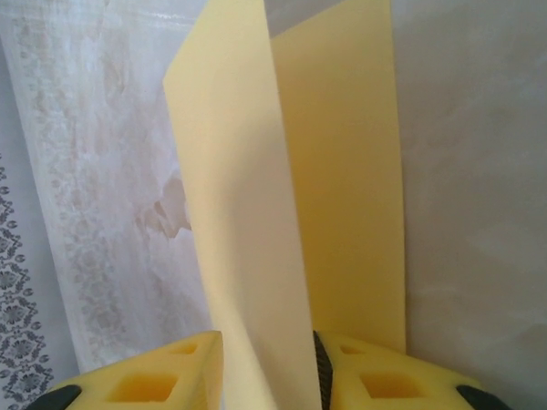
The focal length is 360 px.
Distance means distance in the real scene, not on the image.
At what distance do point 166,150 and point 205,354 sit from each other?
111mm

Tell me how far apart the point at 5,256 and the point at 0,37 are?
0.375 m

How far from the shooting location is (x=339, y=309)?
0.320 feet

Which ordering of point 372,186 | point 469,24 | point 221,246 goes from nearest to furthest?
point 469,24 < point 372,186 < point 221,246

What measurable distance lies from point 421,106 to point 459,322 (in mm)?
44

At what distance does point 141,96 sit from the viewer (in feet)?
0.571

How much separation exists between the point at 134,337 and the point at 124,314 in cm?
2.2

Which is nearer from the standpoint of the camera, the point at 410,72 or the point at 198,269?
the point at 410,72

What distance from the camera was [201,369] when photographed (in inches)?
2.70

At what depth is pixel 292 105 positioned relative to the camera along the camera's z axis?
0.097m

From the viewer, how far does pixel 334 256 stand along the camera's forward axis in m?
0.096

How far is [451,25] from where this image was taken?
6.4 cm

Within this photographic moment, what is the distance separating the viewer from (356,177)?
86mm

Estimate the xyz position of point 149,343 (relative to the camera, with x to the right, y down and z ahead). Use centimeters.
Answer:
(-8.5, 9.5, 24.1)

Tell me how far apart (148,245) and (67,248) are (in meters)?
0.299

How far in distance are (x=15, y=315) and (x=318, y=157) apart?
0.685 metres

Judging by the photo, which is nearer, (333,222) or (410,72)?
(410,72)

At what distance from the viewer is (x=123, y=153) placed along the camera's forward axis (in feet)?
0.692

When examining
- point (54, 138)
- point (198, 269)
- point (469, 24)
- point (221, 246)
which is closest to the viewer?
point (469, 24)

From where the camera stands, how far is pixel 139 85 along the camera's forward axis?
0.175 metres

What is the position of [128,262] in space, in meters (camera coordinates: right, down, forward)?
(-0.100, 0.040, 0.244)

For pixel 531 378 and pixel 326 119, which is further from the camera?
pixel 326 119

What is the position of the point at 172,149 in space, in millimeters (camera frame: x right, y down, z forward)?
(-45, -24, 158)
